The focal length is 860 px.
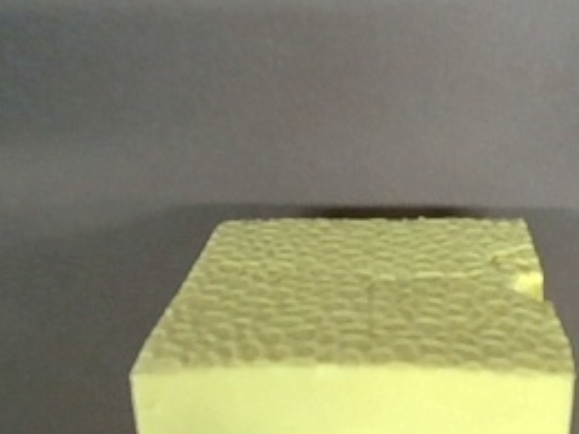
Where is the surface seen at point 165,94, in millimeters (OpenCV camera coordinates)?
(-26, -26, 188)

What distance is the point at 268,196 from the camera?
0.190 meters

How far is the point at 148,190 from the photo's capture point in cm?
19.5

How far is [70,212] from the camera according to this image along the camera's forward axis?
200 mm

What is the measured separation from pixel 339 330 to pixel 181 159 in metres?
0.086

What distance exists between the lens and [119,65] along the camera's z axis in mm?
188

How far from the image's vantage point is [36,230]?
20.2 cm

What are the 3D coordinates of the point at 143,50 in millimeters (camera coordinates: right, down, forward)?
(-30, -35, 186)

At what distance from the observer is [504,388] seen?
105 millimetres

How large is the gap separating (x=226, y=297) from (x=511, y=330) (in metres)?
0.041

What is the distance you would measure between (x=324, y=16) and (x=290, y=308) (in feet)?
0.251

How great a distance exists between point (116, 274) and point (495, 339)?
110 mm

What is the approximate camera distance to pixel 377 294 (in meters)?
0.127

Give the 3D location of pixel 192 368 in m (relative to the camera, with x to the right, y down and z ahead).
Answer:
(-0.011, 0.018, 0.108)

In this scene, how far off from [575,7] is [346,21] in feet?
0.154

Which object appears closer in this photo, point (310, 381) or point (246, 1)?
point (310, 381)

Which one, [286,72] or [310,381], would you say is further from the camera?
[286,72]

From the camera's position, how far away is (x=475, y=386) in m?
0.105

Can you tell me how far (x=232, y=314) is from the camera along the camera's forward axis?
0.122m
